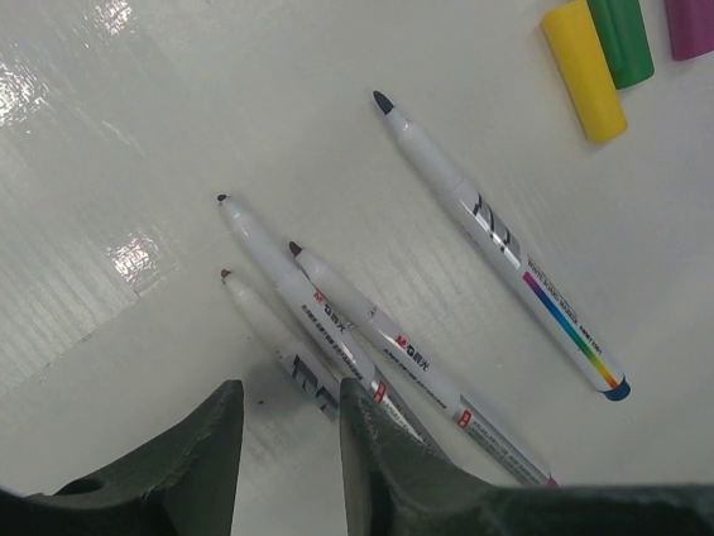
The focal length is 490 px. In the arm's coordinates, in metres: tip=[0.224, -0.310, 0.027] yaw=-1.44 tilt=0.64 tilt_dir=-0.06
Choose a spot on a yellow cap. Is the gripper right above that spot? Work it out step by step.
Yellow cap: pixel (584, 68)
Spot straight below the gripper: (289, 381)
Offset right in the picture ≈ 0.086 m
Offset up in the picture ≈ 0.094 m
Picture right, in the arm's axes = (cos(yaw), sin(yaw)) = (cos(-1.44), sin(-1.44)) = (0.130, -0.991)
Picture up, in the arm's axes = (-sin(yaw), cos(yaw)) = (0.991, 0.130)
Move = offset right · picture right + offset up · picture up = 0.086 · (0.130, -0.991) + 0.094 · (0.991, 0.130) = (0.104, -0.073) m
Goal = tip + move = (0.224, -0.310) + (0.104, -0.073) = (0.328, -0.383) m
Length of the move = √(0.104² + (-0.073)²) = 0.127 m
Lined up (within 0.02 m)? 0.127 ≥ 0.02, so no
